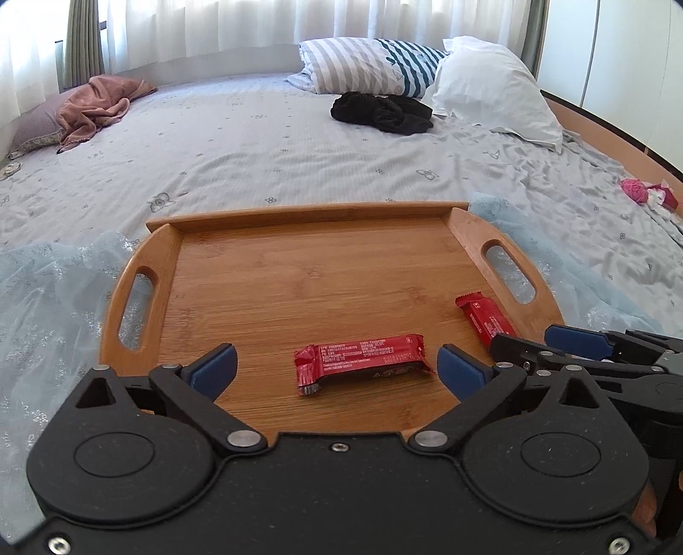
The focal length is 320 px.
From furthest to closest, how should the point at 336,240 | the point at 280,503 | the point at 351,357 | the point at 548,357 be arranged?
1. the point at 336,240
2. the point at 351,357
3. the point at 548,357
4. the point at 280,503

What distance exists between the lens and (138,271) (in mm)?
230

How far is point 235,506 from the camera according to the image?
40mm

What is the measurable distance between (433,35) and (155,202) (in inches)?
61.26

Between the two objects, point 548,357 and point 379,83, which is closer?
point 548,357

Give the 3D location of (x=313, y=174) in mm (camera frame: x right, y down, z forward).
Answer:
(-39, -136, 445)

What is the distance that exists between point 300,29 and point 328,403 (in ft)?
5.056

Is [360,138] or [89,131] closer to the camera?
[360,138]

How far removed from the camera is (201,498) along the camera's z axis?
0.132 ft

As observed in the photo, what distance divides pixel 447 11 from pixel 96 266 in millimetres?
1764

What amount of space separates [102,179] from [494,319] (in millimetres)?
610

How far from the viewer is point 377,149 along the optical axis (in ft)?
1.782

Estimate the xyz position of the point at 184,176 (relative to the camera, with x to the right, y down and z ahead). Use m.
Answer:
(-0.235, -0.138, 0.425)

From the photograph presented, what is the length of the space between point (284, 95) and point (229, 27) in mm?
697

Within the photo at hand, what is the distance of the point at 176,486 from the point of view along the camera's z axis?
4.1cm

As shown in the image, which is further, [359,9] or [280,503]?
[359,9]

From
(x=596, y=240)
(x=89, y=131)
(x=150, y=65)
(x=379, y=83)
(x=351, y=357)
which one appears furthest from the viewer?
(x=150, y=65)

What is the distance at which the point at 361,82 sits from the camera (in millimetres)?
922

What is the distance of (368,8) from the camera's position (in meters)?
1.119

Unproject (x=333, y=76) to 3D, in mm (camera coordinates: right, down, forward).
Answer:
(-24, -623, 898)

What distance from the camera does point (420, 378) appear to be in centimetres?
20.9

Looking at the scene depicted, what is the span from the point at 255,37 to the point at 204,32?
0.816ft

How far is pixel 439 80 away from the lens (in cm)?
87.8
